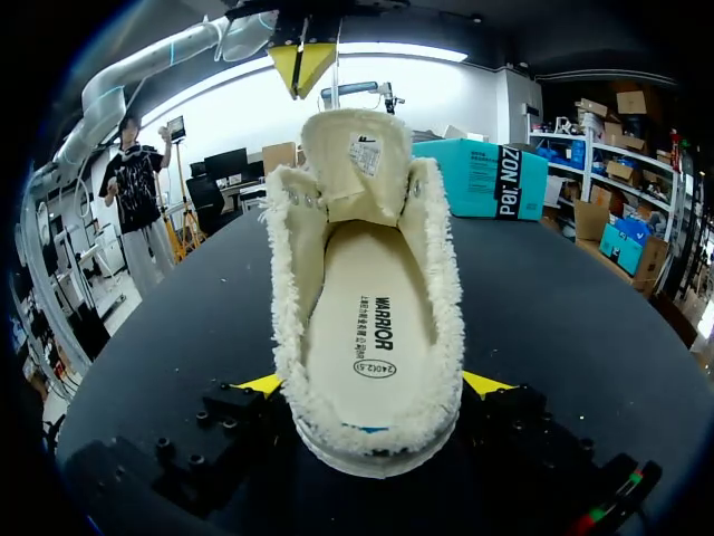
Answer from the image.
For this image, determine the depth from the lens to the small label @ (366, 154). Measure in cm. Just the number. 13.4
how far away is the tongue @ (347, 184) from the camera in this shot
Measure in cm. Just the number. 14.8
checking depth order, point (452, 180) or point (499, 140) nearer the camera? point (452, 180)
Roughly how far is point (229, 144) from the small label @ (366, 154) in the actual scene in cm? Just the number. 373.4
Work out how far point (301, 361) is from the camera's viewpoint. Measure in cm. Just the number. 8.3
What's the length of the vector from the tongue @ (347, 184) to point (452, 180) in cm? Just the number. 31.3
